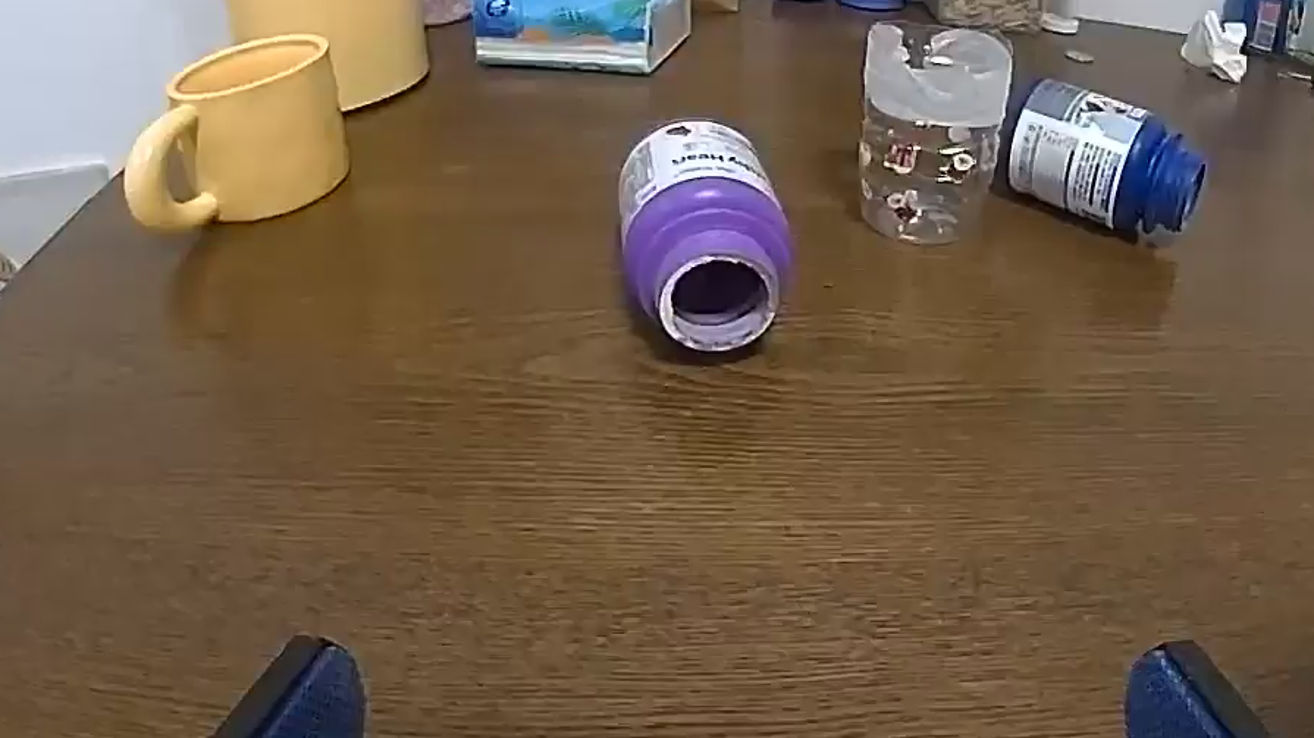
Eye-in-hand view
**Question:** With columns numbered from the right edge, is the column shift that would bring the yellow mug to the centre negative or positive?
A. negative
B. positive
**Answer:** A. negative

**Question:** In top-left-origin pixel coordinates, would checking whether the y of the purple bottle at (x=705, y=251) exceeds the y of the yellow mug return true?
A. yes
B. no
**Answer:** A. yes

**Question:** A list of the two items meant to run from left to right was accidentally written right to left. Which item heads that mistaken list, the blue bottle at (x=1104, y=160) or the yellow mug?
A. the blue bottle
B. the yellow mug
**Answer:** A. the blue bottle

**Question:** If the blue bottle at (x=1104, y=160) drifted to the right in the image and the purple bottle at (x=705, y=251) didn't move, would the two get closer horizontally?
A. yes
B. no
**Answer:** B. no

